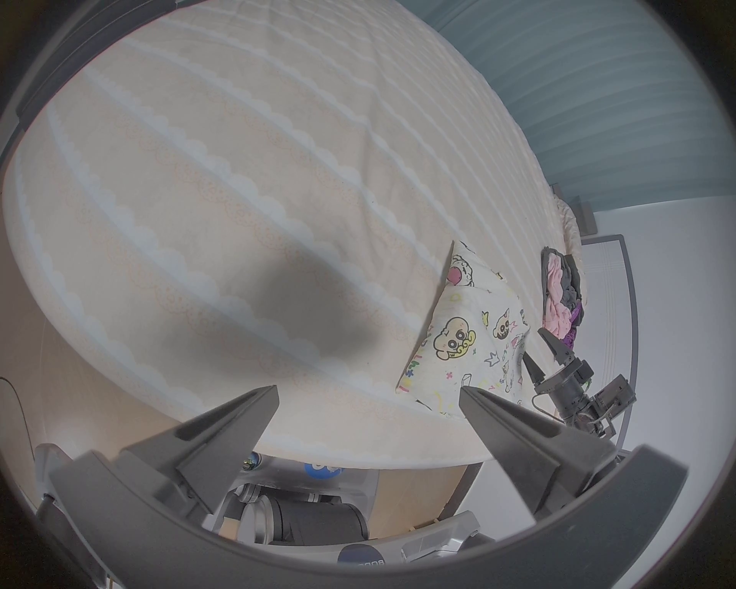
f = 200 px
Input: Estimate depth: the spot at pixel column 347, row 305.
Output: about 167 mm
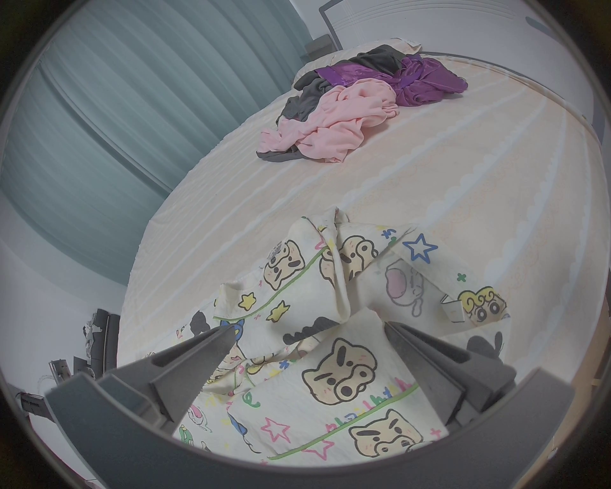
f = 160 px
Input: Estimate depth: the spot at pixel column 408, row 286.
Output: about 120 mm
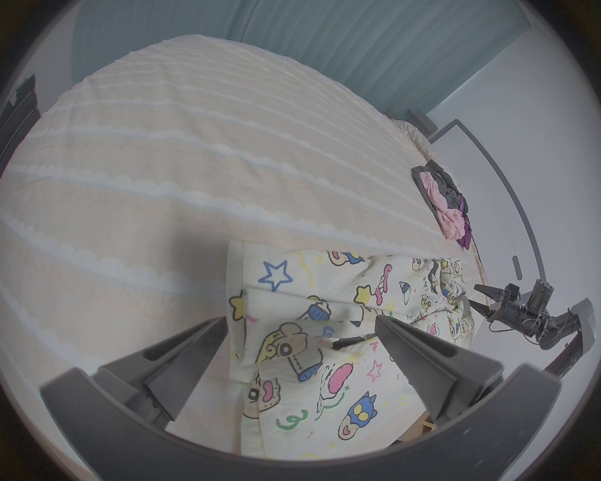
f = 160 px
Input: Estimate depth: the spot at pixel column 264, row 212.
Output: about 159 mm
